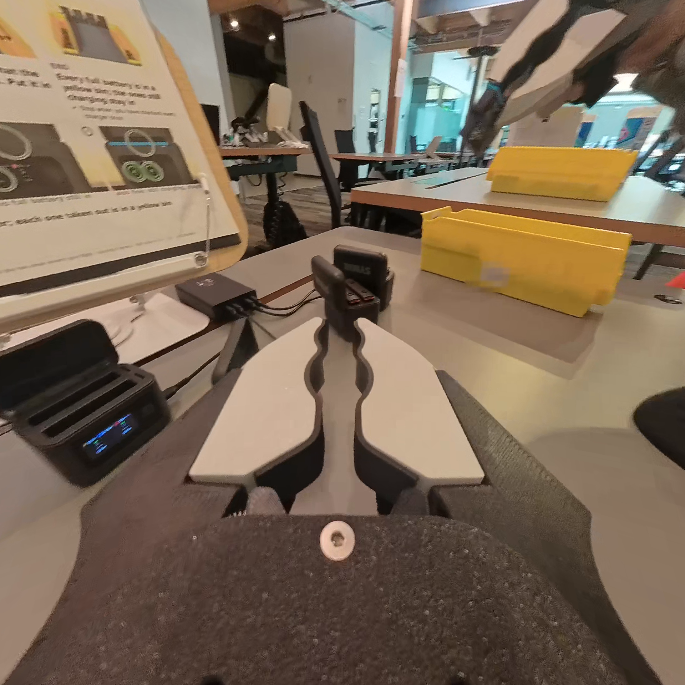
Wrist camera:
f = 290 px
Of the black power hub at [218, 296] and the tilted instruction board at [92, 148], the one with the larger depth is the black power hub.
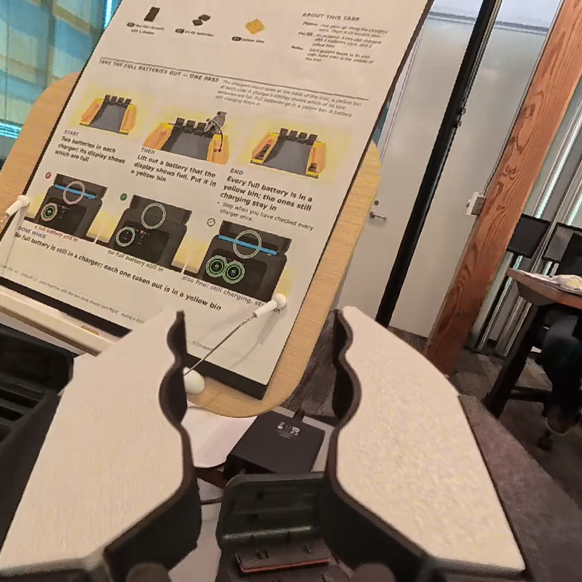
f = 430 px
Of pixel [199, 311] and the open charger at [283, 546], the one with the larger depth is pixel [199, 311].
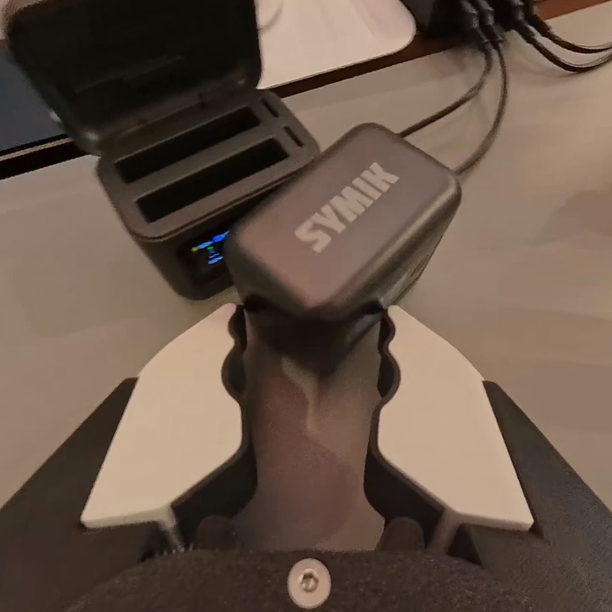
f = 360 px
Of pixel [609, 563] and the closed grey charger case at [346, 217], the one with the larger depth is the closed grey charger case at [346, 217].
